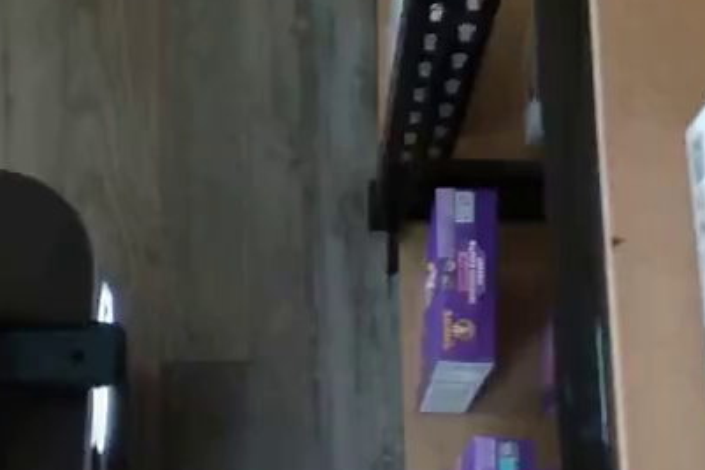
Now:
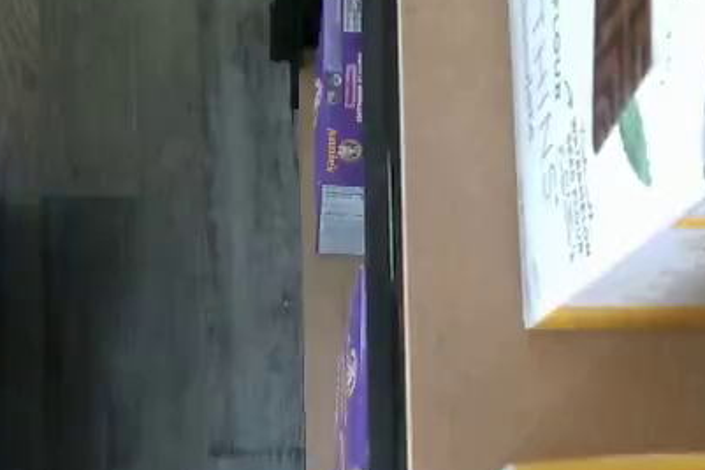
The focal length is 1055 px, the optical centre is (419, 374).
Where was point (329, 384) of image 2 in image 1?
out of view
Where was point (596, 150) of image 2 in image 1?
out of view
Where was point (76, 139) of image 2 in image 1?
[192, 309]
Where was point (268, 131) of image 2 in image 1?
[367, 296]
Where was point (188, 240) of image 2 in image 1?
[295, 399]
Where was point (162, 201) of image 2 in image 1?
[270, 364]
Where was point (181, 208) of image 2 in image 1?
[288, 370]
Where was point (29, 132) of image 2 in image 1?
[149, 303]
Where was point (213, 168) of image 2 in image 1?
[317, 332]
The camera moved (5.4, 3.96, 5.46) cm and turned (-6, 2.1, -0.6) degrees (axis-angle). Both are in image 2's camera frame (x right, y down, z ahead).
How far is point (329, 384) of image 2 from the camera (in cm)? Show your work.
In image 1: out of view, so can't triangulate
Depth by eye ≈ 93.7 cm
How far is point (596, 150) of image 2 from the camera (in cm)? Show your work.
In image 1: out of view, so can't triangulate
Depth by eye ≈ 19.9 cm
